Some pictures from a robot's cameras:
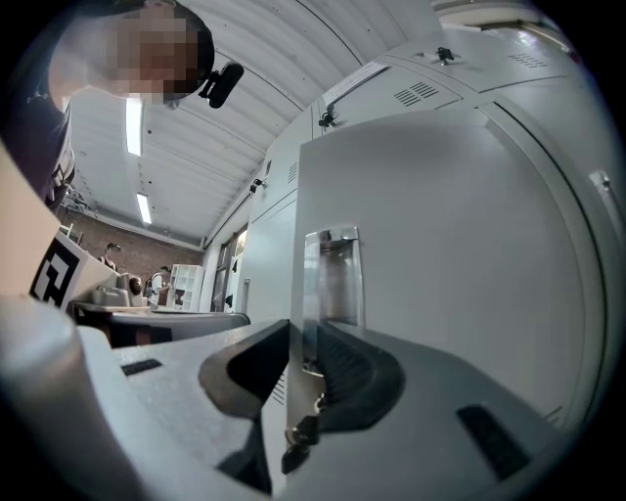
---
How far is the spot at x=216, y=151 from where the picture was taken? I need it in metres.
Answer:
1.47 m
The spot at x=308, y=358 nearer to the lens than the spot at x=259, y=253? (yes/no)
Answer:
Yes
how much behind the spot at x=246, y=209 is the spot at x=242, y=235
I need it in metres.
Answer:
0.55 m
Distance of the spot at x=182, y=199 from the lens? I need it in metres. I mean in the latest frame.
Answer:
2.17 m
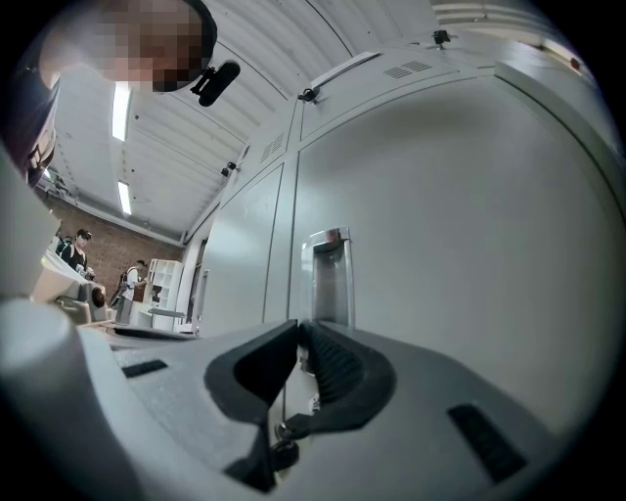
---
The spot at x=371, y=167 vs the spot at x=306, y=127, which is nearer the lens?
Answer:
The spot at x=371, y=167
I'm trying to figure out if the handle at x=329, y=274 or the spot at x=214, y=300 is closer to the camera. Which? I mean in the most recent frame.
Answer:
The handle at x=329, y=274
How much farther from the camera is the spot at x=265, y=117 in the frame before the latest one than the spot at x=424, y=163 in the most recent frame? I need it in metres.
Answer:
1.11 m
